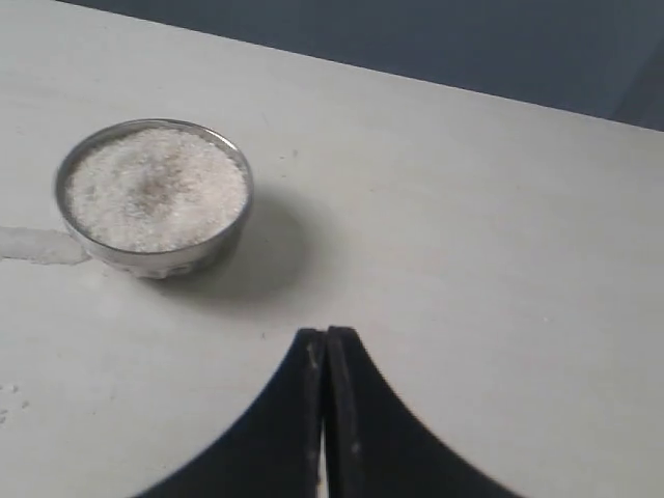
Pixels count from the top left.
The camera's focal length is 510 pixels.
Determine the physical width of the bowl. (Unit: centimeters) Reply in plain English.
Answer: The real-world width of the bowl is close to 13.2 cm.
